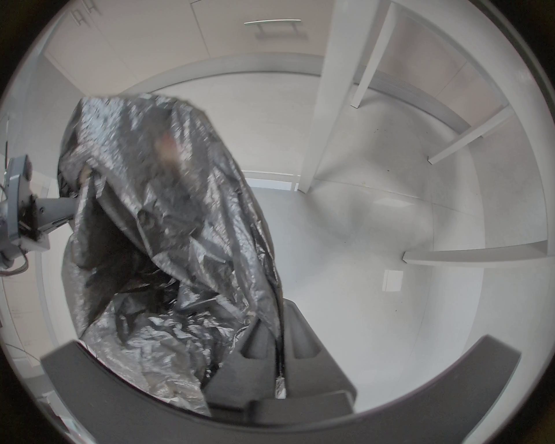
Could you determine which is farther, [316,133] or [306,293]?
[306,293]

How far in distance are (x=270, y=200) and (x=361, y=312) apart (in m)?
0.360

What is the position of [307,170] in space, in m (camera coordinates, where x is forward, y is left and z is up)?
(0.256, -0.055, 0.092)

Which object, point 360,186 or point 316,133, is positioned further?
point 360,186

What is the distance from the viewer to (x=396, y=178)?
0.352 metres

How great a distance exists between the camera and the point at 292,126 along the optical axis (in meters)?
0.381

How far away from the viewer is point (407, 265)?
1.057 feet

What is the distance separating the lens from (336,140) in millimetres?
371

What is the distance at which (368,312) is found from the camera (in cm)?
31.1

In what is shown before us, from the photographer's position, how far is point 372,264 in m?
0.327

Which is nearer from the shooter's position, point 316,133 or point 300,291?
point 316,133

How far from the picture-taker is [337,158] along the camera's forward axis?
1.193 feet

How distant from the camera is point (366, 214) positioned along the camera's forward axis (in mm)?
343

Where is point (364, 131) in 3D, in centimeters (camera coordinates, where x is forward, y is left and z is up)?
(37.4, -26.8, 27.7)

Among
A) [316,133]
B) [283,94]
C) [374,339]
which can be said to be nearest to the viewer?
[316,133]

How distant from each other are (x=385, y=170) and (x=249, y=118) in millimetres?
425

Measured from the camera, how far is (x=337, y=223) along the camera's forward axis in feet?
1.121

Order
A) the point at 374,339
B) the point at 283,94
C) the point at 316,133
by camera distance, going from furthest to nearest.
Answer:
the point at 283,94 → the point at 374,339 → the point at 316,133

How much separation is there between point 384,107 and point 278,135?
0.430 m

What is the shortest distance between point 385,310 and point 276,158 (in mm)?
497

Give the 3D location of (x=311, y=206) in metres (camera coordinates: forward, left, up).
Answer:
(0.348, -0.081, 0.037)

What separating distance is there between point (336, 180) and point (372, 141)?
0.192 meters

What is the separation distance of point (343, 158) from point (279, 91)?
0.320 meters
